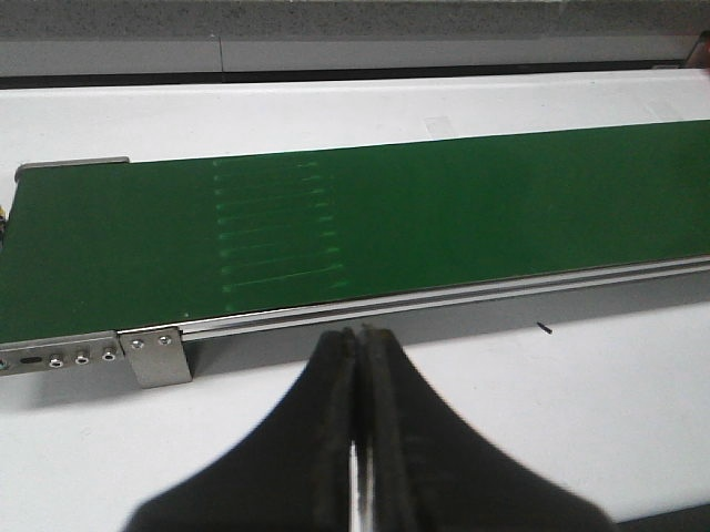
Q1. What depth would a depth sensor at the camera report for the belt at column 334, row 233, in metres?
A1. approx. 0.386m

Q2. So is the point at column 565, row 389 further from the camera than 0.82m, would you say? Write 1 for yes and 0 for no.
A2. 0

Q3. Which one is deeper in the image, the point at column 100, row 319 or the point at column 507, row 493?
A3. the point at column 100, row 319

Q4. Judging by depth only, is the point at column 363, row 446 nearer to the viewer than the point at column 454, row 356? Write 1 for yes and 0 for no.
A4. 1

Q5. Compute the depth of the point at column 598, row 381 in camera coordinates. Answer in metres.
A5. approx. 0.405m

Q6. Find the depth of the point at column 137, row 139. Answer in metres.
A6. approx. 0.532m

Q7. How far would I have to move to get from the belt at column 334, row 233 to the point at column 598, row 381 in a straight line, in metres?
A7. approx. 0.224m

